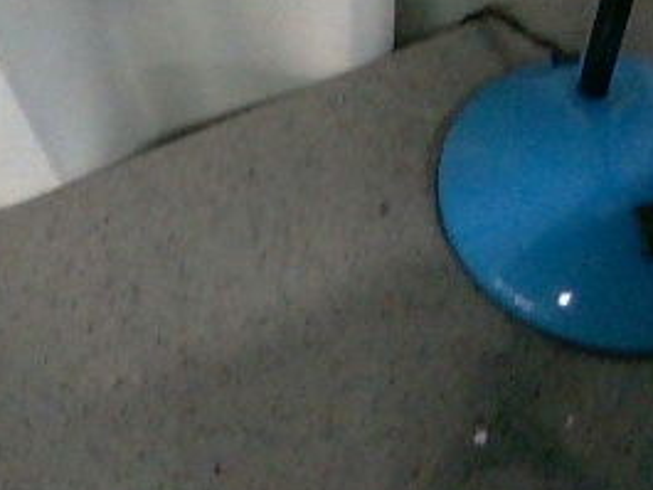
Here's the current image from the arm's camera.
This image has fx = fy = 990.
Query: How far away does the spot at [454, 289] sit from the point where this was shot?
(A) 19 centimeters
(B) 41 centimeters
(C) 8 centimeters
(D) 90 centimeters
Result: (B) 41 centimeters
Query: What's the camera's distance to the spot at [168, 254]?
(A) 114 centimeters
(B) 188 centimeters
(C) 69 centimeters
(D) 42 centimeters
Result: (D) 42 centimeters
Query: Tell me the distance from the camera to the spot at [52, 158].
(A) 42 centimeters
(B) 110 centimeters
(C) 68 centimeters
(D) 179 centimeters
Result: (A) 42 centimeters
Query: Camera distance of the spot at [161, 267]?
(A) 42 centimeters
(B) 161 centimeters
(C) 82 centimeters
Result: (A) 42 centimeters
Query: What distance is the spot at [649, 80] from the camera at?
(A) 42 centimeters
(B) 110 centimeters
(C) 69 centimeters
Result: (A) 42 centimeters
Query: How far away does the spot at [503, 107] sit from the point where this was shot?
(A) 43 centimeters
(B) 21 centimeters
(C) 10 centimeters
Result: (A) 43 centimeters
